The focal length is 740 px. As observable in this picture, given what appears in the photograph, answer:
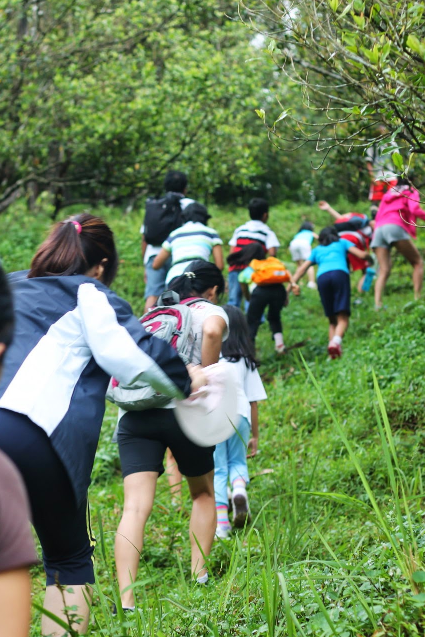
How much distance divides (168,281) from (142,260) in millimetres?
5416

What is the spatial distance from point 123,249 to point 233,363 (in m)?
7.66

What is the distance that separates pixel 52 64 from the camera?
40.1 ft

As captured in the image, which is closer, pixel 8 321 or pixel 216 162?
pixel 8 321

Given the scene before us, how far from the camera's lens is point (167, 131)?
1238 centimetres

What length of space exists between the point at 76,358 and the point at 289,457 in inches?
129

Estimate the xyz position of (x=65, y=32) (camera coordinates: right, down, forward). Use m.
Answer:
(-2.68, -5.21, 13.57)

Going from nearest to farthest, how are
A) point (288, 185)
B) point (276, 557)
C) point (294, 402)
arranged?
point (276, 557) → point (294, 402) → point (288, 185)

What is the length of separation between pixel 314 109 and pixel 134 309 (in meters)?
7.29

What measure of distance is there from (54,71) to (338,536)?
33.6ft

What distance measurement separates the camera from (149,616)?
293 centimetres

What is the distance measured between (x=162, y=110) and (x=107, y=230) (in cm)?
951

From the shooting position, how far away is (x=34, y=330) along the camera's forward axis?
9.07ft

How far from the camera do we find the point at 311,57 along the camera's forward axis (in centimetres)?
699

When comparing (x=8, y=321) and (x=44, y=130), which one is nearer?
(x=8, y=321)

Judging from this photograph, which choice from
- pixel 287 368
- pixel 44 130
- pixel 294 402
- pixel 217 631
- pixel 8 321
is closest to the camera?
pixel 8 321

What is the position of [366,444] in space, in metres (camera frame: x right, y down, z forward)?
(1.14, 0.93, 5.47)

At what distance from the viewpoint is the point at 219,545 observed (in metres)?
4.47

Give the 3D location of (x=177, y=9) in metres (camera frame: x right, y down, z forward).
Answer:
(-0.60, -5.37, 12.96)

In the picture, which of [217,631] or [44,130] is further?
[44,130]

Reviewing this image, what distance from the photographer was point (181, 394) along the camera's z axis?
2826mm

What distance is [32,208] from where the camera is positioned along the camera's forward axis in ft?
52.2

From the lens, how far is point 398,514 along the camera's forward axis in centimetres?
249
